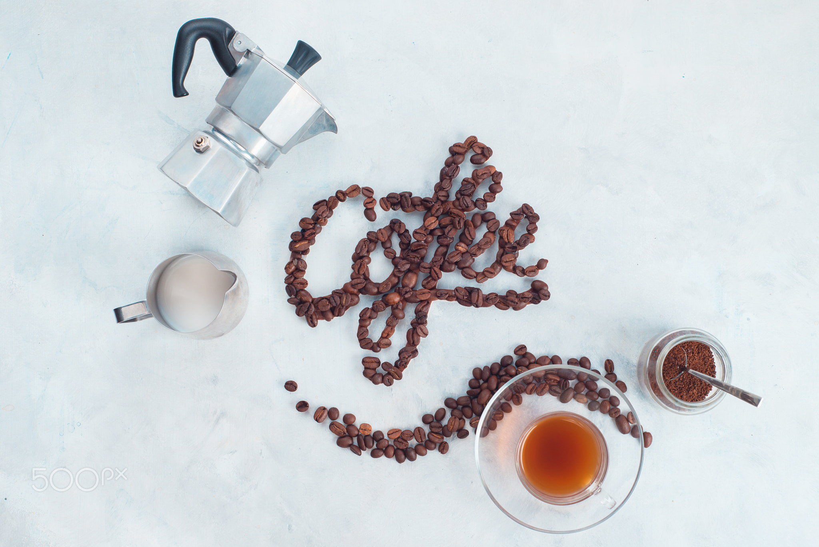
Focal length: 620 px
### Is the clear glass jar seen at [656, 370]'s width under 0.084m? (Y/N)
Y

### What is the depth value of the metal spoon seen at [721, 385]? Use m.
0.466m

### Roughly how far is the clear glass jar seen at [656, 370] from the metal spoon seen at [721, 385] in the actual scene? Use m.
0.049m

### Range to the clear glass jar seen at [656, 370]? Use m.
0.499m

